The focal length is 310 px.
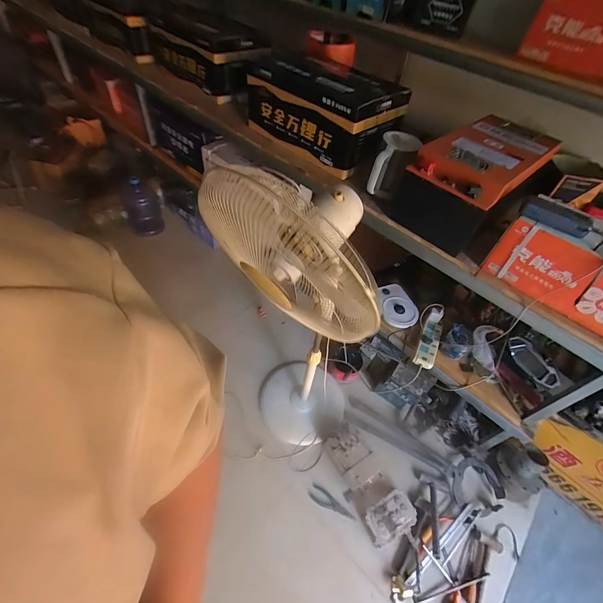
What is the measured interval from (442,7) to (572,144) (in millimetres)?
928

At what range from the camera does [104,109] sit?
202.8cm

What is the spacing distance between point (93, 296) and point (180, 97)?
1548 millimetres

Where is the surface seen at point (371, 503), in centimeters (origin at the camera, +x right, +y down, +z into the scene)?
(26.8, 77.8, 121.1)

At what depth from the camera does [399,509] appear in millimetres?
1188

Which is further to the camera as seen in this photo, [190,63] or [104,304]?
[190,63]

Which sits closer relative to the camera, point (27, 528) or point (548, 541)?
point (27, 528)

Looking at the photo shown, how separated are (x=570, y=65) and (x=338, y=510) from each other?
1.627 m

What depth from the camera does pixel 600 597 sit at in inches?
43.43

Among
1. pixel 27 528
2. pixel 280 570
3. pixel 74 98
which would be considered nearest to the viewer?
pixel 27 528

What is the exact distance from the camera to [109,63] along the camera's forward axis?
5.215 ft

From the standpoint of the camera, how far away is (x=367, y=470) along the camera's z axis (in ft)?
3.848

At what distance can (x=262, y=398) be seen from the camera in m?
1.412

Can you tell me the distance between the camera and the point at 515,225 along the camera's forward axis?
0.787m

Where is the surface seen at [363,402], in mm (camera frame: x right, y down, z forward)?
(290, 474, 1470)

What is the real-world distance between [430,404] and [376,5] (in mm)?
1490

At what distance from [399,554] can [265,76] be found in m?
1.731

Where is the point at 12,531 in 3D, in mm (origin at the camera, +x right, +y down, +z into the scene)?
(-116, 92, 126)

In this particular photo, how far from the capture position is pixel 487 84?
103.9 centimetres

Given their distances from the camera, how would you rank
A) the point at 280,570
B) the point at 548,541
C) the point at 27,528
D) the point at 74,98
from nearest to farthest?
1. the point at 27,528
2. the point at 280,570
3. the point at 548,541
4. the point at 74,98

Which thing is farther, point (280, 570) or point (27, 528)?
point (280, 570)

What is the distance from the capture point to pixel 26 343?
124 millimetres

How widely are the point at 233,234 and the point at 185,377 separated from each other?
407 millimetres
